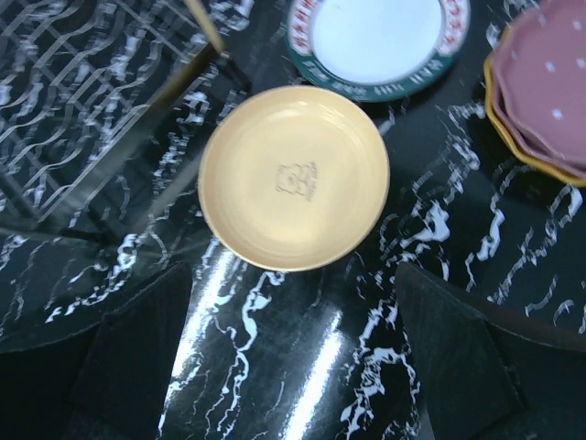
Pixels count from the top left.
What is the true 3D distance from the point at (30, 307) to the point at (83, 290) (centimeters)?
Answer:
7.6 cm
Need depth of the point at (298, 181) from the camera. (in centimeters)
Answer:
39.2 cm
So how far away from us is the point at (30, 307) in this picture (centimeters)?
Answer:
43.4 cm
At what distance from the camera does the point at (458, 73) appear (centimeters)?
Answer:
38.8 cm
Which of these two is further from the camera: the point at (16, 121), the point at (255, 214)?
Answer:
The point at (16, 121)
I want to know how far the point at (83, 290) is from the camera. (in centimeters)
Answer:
42.5 cm
